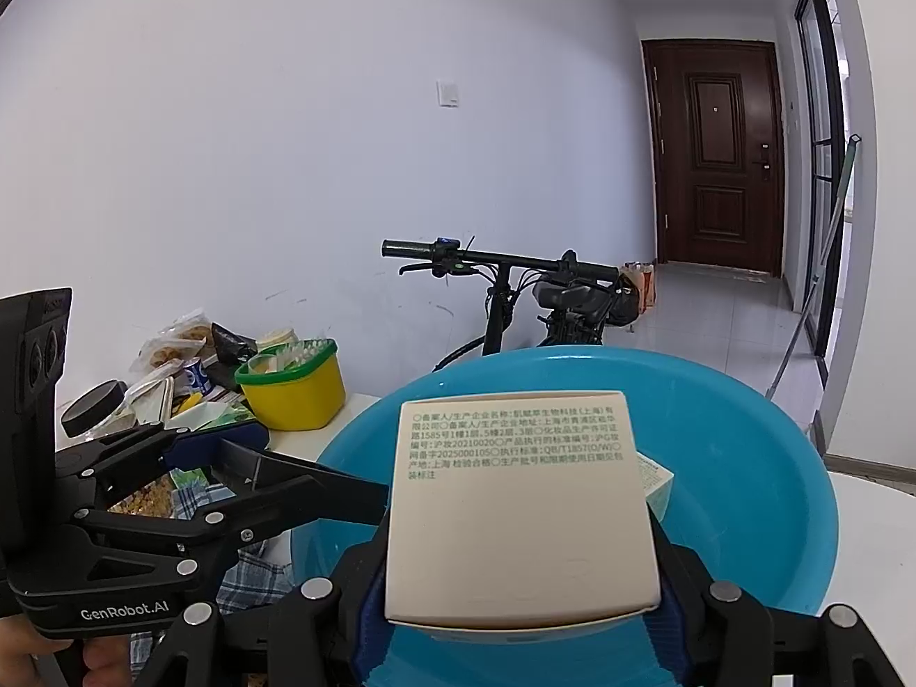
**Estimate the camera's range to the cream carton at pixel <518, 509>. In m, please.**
Estimated at 0.089m.

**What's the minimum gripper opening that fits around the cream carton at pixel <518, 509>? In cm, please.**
My estimate is 5.7cm.

